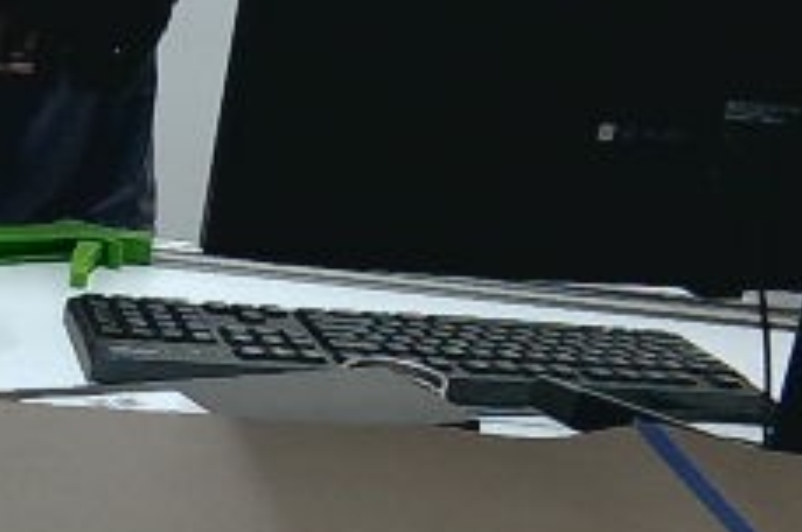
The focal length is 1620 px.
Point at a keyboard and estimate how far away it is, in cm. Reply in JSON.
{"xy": [674, 376], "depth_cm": 102.3}
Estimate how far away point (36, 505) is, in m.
0.51
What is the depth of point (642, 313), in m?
1.21
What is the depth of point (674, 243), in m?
0.75
